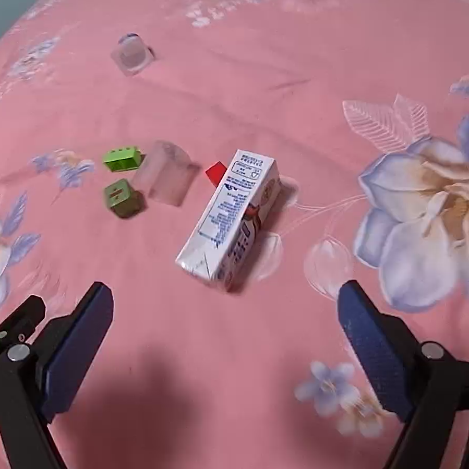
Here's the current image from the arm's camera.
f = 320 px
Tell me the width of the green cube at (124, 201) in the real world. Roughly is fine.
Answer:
approximately 4 centimeters
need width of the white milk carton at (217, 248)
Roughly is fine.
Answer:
approximately 5 centimeters
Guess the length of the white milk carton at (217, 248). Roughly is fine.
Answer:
approximately 12 centimeters
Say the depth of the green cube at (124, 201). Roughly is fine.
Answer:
approximately 34 centimeters
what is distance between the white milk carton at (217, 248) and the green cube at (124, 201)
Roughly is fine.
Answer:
approximately 14 centimeters
